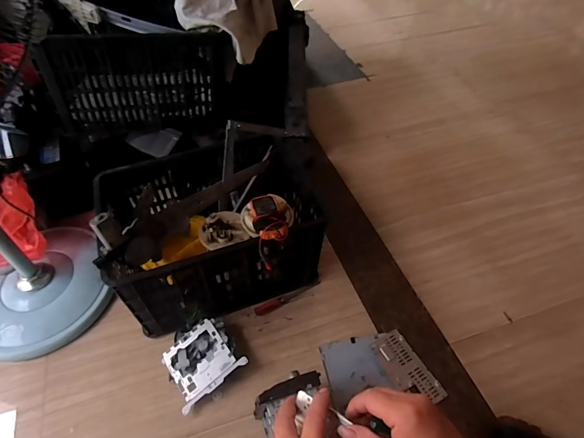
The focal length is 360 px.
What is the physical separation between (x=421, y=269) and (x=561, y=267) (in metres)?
0.426

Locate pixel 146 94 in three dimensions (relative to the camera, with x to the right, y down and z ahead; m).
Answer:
(-0.413, -0.353, 0.999)

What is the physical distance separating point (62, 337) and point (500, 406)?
1.062 metres

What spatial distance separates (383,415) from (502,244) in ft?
3.231

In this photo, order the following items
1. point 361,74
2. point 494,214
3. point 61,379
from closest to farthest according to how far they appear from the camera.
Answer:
point 61,379
point 494,214
point 361,74

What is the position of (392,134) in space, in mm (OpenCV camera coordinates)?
(388, -332, 1443)

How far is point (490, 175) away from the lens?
1.296 meters

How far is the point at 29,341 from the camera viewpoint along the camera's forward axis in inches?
33.97

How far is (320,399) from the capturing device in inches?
15.51

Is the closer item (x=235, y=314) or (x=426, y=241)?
(x=235, y=314)

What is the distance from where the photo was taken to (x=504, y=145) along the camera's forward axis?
4.330ft

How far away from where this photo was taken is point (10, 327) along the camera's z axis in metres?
0.890

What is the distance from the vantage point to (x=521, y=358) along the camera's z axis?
0.938 m

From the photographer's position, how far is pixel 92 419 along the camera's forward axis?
0.790 metres

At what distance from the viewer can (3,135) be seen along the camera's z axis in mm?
993

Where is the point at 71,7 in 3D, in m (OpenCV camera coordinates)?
(-0.633, -0.606, 0.998)

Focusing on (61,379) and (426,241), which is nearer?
(61,379)

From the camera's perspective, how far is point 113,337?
0.906 m

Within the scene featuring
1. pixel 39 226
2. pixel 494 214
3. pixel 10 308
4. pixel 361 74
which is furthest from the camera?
pixel 361 74

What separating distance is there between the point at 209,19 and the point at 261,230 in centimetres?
57.4

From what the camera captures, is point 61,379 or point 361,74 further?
point 361,74

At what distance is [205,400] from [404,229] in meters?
0.733

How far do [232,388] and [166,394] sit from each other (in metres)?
0.156
